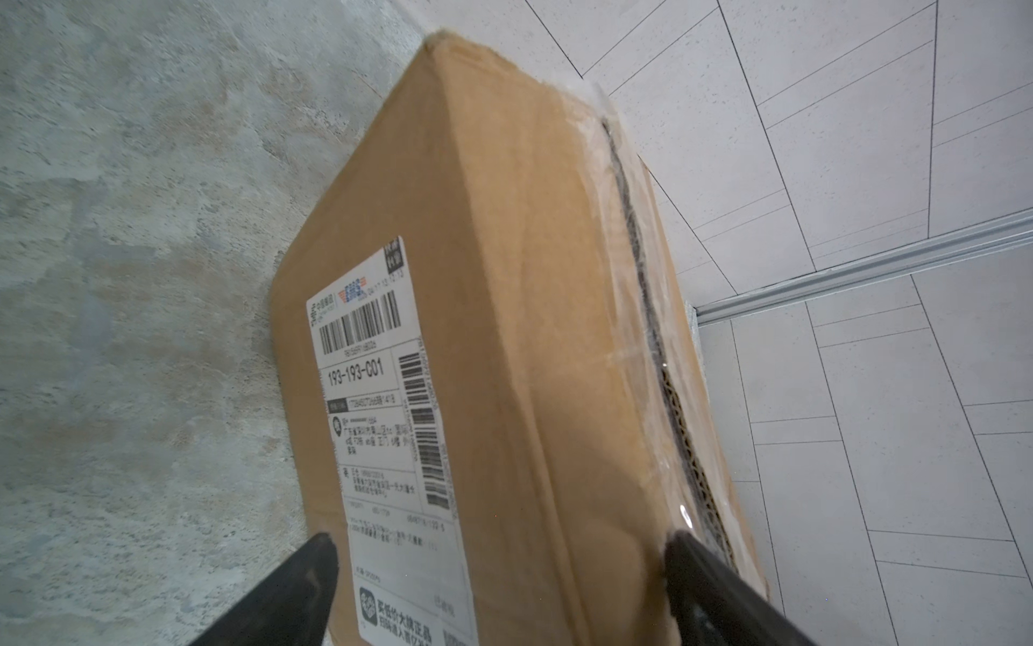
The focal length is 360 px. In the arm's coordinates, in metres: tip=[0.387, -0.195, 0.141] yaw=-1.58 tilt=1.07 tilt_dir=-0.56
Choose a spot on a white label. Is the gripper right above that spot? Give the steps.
White label: at (410, 577)
Where the gripper would land: (495, 553)
Error right in the picture ≈ -0.004 m
Error up in the picture ≈ -0.008 m
Picture right, in the arm's axes = (cos(yaw), sin(yaw)) = (cos(-1.58), sin(-1.58)) = (-0.009, -1.000)
Picture up, in the arm's axes = (-sin(yaw), cos(yaw)) = (1.000, -0.009)
Move = error right * picture right + error up * picture up = -0.004 * (-0.009, -1.000) + (-0.008) * (1.000, -0.009) = (-0.008, 0.004) m
New position = tip + move = (0.387, -0.195) + (-0.008, 0.004) = (0.379, -0.191) m
Distance to move = sqrt((-0.008)^2 + 0.004^2) = 0.009 m
Lined up (within 0.02 m)? 0.009 < 0.02, so yes
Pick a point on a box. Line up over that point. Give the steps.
Box: at (503, 440)
Where the gripper would land: (495, 553)
Error right in the picture ≈ -0.017 m (as if seen from straight overhead; perspective puts the point's pixel right of the landing spot)
Error up in the picture ≈ 0.024 m
Picture right, in the arm's axes = (cos(yaw), sin(yaw)) = (cos(-1.58), sin(-1.58)) = (-0.009, -1.000)
Picture up, in the arm's axes = (-sin(yaw), cos(yaw)) = (1.000, -0.009)
Move = error right * picture right + error up * picture up = -0.017 * (-0.009, -1.000) + 0.024 * (1.000, -0.009) = (0.024, 0.017) m
New position = tip + move = (0.387, -0.195) + (0.024, 0.017) = (0.411, -0.178) m
Distance to move = sqrt(0.024^2 + 0.017^2) = 0.029 m
Lined up before moving (within 0.02 m)? 0.029 >= 0.02, so no
